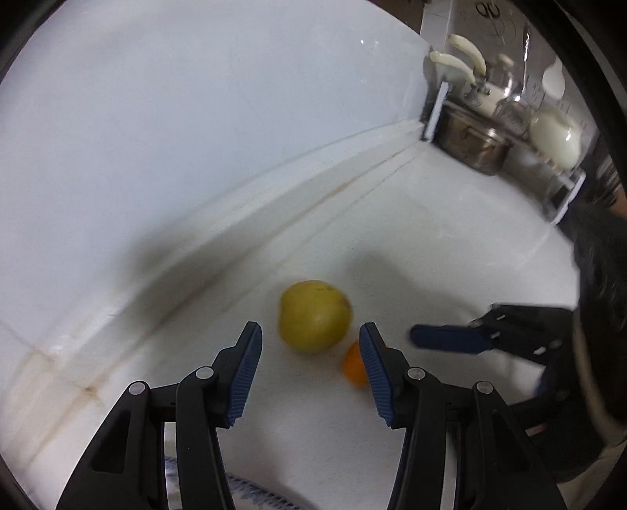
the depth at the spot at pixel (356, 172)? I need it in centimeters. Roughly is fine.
30 centimeters
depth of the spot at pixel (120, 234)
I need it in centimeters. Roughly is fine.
11 centimeters
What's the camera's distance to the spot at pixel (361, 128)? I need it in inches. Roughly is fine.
11 inches
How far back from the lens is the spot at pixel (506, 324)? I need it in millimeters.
111 millimeters
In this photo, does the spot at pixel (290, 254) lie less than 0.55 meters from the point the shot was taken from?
yes
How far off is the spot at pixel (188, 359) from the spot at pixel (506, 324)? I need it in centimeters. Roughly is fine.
22 centimeters
